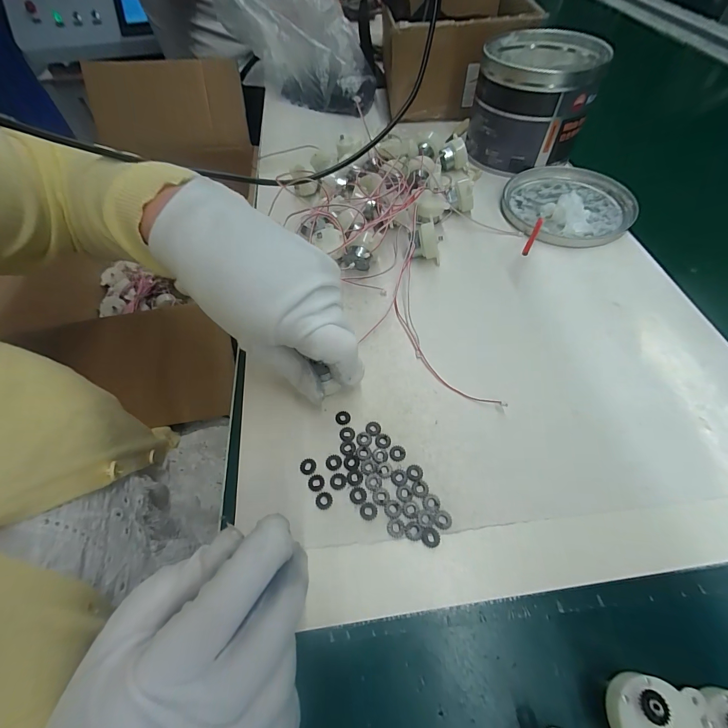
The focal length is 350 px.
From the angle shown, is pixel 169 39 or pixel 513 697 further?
pixel 169 39

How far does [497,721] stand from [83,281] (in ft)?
2.390

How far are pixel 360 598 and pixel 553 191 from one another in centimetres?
44.4

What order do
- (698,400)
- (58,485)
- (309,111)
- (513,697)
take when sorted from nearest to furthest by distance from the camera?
(513,697)
(58,485)
(698,400)
(309,111)

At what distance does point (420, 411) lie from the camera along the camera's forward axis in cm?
25.0

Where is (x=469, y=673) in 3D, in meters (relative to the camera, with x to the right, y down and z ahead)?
(0.053, 0.154, 0.172)

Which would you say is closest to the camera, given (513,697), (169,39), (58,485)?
(513,697)

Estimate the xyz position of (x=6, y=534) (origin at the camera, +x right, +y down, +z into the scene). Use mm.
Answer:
(-175, 84, 170)

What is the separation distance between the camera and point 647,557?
0.197 m

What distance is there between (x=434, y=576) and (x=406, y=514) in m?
0.035

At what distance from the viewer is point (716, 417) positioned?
0.240m

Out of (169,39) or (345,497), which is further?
(169,39)

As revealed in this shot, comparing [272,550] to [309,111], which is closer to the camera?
[272,550]

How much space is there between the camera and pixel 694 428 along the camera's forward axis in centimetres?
23.7

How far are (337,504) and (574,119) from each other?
44.9cm

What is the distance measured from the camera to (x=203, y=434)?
400 millimetres

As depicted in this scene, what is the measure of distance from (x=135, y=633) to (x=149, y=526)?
127 millimetres

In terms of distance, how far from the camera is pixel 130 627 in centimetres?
15.2

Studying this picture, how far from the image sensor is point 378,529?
208 mm

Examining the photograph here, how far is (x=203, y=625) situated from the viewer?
0.466 ft

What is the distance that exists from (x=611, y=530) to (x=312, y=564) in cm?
17.7

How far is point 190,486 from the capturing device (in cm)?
35.2

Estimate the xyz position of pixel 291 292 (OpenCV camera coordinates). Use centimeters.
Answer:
(-4.1, -4.0, 19.6)
